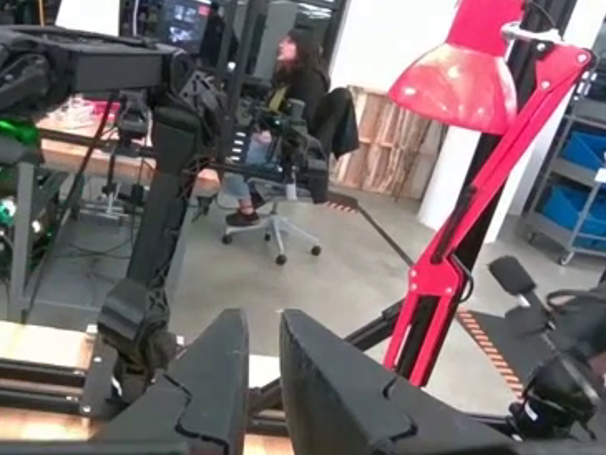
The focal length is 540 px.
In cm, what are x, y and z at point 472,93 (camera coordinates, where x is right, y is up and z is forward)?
(15.4, 12.4, 53.1)

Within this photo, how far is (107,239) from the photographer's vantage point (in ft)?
8.863

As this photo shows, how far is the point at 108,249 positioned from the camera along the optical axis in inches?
102.80

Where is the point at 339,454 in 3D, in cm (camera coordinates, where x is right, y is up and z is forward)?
(0.5, -3.0, 7.1)

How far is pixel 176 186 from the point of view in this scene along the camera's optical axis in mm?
600

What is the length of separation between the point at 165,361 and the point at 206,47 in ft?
9.693

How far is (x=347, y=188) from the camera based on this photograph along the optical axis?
4.531 meters

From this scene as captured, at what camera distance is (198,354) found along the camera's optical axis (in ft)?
0.264

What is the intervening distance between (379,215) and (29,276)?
2888 millimetres

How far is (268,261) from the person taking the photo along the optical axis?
10.513 ft

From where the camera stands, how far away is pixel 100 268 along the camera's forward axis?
8.011 feet

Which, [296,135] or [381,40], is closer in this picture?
[296,135]

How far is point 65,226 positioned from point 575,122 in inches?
151.08

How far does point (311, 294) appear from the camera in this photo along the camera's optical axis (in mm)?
2947

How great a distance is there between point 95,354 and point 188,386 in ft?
2.431

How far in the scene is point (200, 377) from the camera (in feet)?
0.237

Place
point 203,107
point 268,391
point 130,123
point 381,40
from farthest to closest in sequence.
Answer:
1. point 381,40
2. point 130,123
3. point 268,391
4. point 203,107

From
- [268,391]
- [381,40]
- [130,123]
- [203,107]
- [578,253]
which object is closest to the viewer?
[203,107]

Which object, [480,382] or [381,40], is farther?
[381,40]

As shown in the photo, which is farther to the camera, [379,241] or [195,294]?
[379,241]

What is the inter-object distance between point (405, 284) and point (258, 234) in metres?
0.975

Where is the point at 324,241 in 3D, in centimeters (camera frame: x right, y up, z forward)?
(13.3, -9.8, 376.9)

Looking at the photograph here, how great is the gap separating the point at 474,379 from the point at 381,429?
2877 mm
